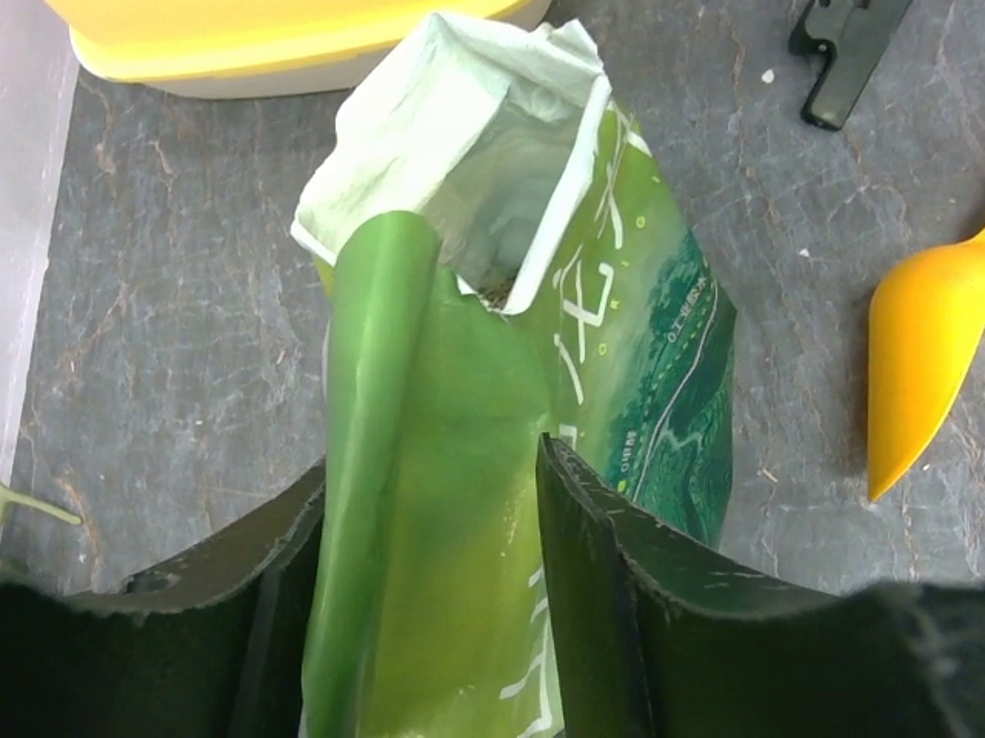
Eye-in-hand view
A crop window starts centred on the image; to move it farther from the black clip at column 845, row 29, should it slide right or left? left
If the black clip at column 845, row 29 switched sides relative to the gripper, would it end up on the camera's right? no
Is the sign of range_to(the black clip at column 845, row 29) minus range_to(the green pouch at column 533, row 322) positive or negative? positive
If you cropped rows off the top of the photo one at a time, which of the black clip at column 845, row 29 or the green pouch at column 533, row 322 would disappear first? the black clip
At a constant speed, which of the black clip at column 845, row 29 or the green pouch at column 533, row 322 would the camera reach sooner if heading straight for it? the green pouch
